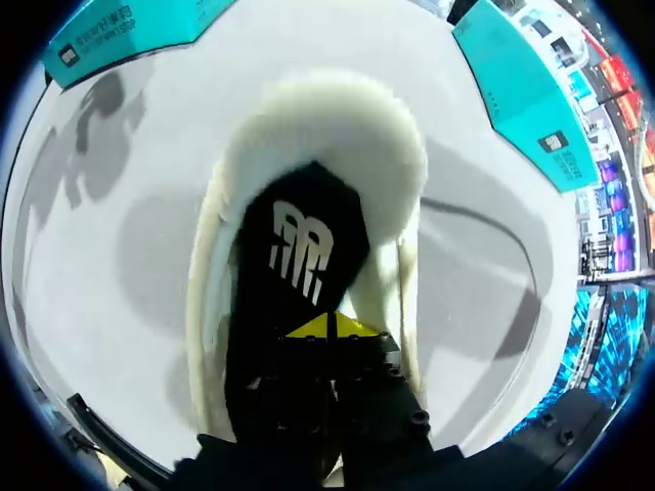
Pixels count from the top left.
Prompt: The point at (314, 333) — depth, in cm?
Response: 8.5

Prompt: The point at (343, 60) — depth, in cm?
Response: 17.6

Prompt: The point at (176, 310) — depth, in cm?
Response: 12.2

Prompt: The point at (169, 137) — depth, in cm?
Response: 13.0

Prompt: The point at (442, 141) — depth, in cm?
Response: 19.4

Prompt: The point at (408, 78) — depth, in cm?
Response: 19.5

